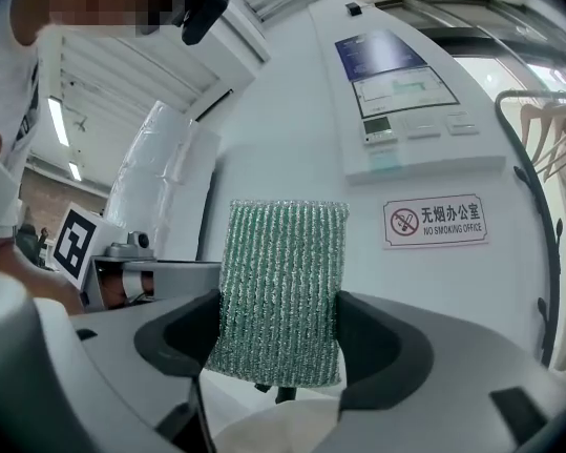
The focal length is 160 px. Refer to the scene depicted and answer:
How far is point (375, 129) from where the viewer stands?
1.132ft

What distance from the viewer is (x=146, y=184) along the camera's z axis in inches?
17.43

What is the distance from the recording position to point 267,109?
0.695 m

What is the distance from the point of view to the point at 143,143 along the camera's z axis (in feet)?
1.373

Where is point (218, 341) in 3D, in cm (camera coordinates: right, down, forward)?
(-3.7, 7.0, 8.1)

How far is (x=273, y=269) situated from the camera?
9.0 centimetres

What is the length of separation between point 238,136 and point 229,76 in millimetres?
662

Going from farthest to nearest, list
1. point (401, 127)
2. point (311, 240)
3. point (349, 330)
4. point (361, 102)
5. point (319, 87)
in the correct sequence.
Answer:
point (319, 87), point (361, 102), point (401, 127), point (311, 240), point (349, 330)

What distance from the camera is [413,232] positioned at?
0.305m

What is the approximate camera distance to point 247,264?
0.094 m

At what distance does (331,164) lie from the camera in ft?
1.483

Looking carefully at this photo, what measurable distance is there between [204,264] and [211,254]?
54.8cm

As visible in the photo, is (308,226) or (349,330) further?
(308,226)

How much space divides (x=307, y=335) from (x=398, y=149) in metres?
0.427

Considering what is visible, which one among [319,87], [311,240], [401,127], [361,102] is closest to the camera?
[311,240]

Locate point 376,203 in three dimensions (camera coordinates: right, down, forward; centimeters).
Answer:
(23.5, -5.5, 36.4)

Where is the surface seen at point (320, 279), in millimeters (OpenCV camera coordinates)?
(22, 31, 89)

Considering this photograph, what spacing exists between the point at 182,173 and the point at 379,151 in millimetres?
689

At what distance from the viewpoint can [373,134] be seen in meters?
0.347

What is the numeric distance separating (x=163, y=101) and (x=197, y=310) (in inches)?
89.08

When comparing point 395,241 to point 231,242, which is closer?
point 231,242

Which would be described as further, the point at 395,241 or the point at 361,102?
the point at 361,102

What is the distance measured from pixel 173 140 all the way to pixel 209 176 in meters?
0.220
